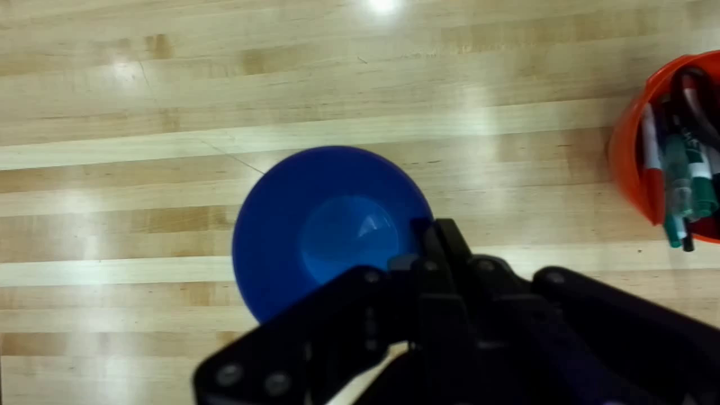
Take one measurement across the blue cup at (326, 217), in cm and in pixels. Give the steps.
Physical span ≈ 7.9 cm
Endpoints: (232, 258), (412, 181)
Span in pixels = √((412 - 232)² + (258 - 181)²) = 196 px
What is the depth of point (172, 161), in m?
0.45
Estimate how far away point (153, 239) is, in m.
0.45
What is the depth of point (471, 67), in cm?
39.5
